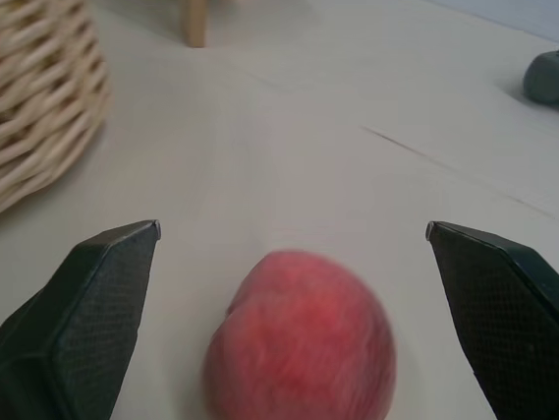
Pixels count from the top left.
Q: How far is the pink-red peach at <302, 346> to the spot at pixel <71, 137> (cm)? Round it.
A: 14 cm
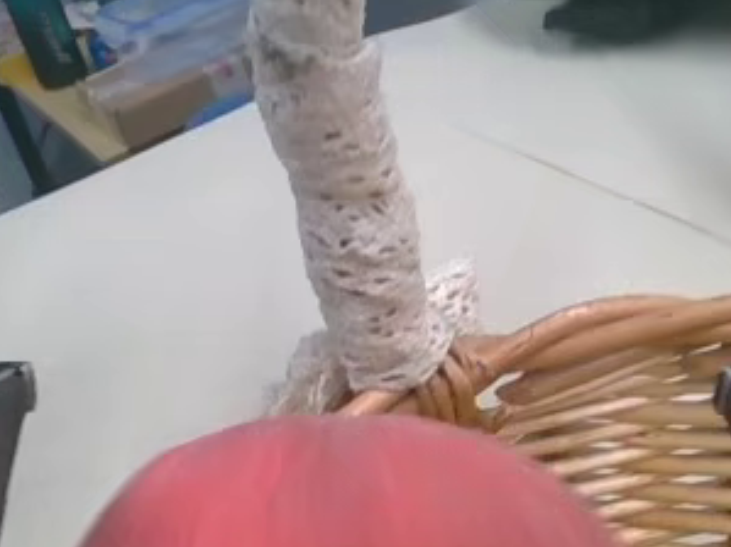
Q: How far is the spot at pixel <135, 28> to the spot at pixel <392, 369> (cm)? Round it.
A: 96 cm
